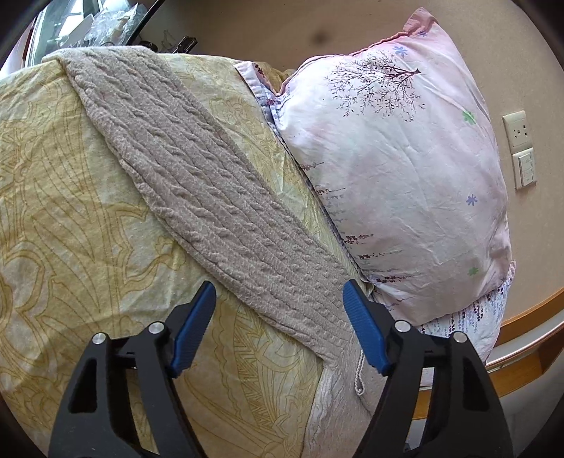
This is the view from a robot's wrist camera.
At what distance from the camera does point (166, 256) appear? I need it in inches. approximately 4.1 in
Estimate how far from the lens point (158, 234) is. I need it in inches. approximately 4.1 in
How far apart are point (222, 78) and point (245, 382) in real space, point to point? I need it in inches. approximately 11.3 in
